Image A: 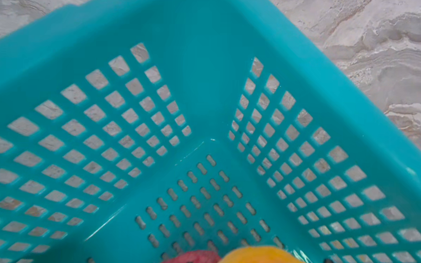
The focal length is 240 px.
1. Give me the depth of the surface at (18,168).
0.122 metres
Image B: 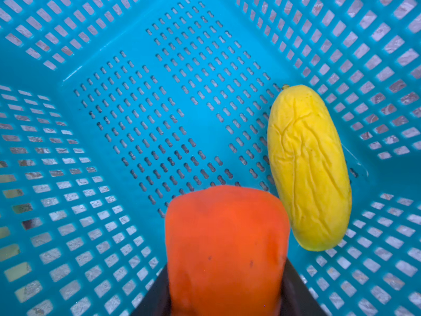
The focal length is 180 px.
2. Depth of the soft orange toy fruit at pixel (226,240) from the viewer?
0.066 metres
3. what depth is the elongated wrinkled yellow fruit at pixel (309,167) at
0.123 metres
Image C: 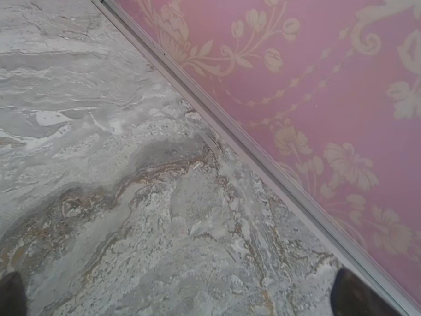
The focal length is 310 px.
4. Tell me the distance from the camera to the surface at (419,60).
0.233 metres
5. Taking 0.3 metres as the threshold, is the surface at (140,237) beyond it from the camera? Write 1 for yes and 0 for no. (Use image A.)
0
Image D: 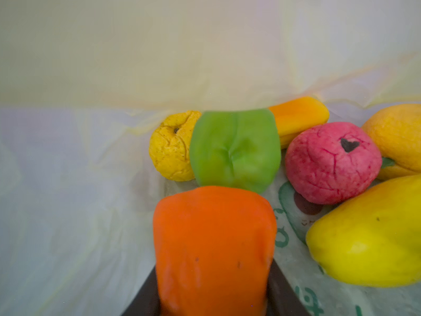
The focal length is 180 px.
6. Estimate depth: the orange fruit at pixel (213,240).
0.069 metres
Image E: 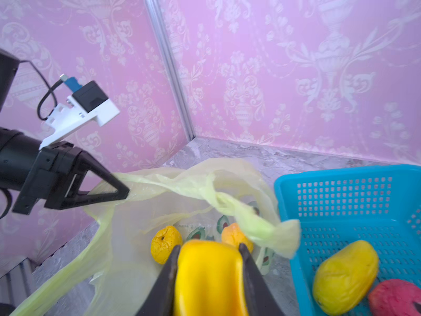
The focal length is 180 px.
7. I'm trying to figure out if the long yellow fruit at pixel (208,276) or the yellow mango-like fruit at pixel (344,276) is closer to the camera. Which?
the long yellow fruit
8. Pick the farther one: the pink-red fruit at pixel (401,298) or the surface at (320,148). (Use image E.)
the surface at (320,148)
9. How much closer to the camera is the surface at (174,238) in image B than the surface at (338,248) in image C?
0.243 metres
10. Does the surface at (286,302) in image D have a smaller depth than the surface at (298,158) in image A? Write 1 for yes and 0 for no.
1
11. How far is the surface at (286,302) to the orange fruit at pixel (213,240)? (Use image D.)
0.030 metres
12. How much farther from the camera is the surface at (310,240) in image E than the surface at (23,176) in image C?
0.102 metres
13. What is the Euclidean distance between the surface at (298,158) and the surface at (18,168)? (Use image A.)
0.135 metres
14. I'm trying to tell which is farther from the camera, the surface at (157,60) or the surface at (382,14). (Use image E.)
the surface at (157,60)
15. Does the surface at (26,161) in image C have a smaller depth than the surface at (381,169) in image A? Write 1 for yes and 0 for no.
0
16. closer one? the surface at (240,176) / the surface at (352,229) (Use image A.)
the surface at (352,229)
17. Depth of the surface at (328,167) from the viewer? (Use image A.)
0.113 metres
